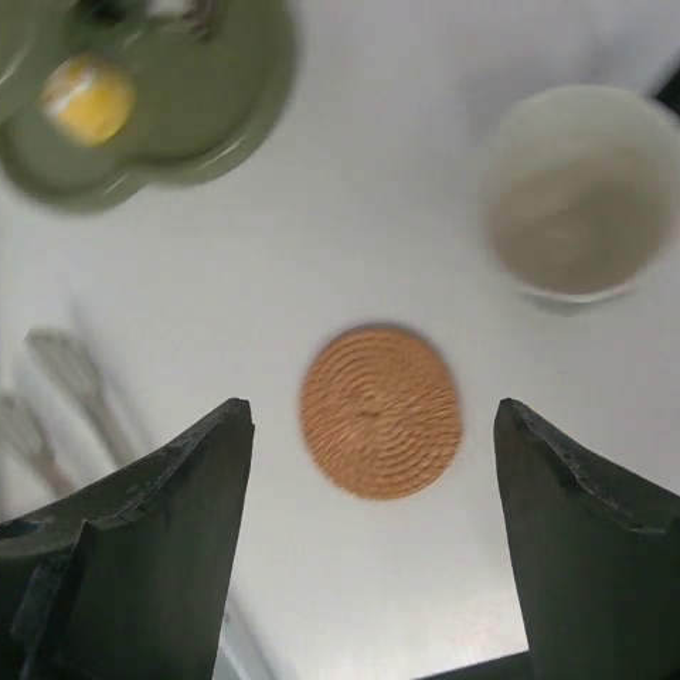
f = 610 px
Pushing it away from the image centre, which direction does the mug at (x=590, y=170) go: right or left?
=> right
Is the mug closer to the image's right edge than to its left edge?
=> yes
